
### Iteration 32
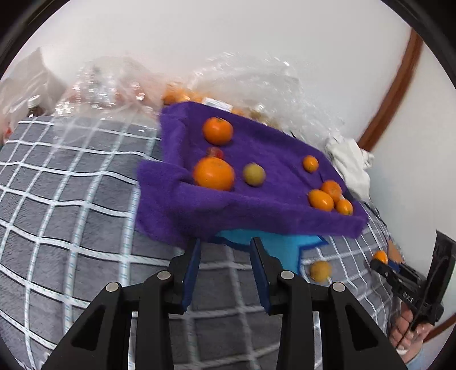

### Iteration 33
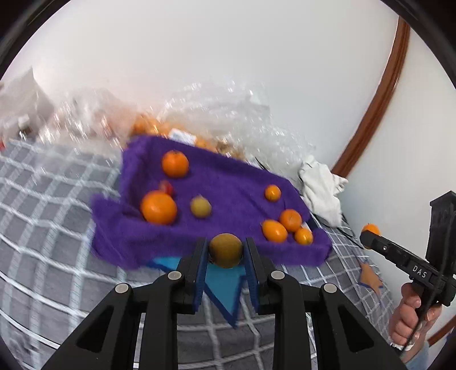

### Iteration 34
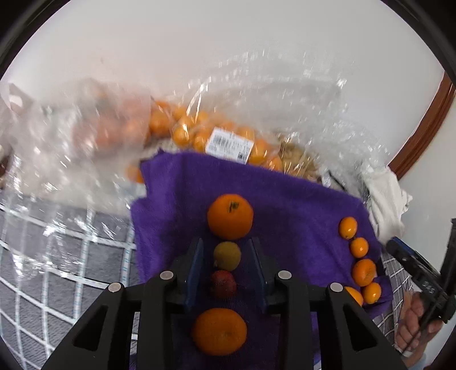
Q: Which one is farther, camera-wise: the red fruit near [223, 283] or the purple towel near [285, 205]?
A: The purple towel, by depth.
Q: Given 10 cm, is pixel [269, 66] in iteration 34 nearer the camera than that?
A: No
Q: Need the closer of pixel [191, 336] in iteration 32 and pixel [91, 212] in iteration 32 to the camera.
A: Pixel [191, 336] in iteration 32 is closer.
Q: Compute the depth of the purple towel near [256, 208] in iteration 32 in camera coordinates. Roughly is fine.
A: The depth is 15 cm.
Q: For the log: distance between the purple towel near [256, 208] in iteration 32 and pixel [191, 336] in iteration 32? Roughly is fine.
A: approx 11 cm
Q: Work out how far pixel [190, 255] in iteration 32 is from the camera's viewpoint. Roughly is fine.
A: It's 9 cm away.
